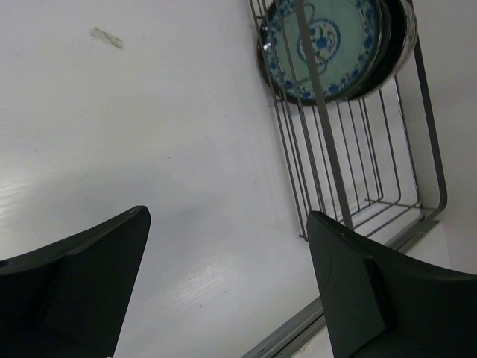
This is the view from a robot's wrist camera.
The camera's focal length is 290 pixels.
Question: Along the tool's pointing axis, how far past the tip is the plate at (345, 26) in cm? Return JSON.
Answer: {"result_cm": 26.7}

Question: How far must the arm move sideways so the gripper is aligned with the plate at (345, 26) in cm? Return JSON. Positive means right.
Answer: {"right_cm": 12.6}

